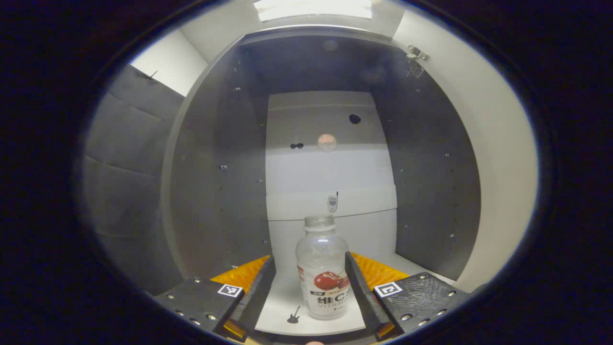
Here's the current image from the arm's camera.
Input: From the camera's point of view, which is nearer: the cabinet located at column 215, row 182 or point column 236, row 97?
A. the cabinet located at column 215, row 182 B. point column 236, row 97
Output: A
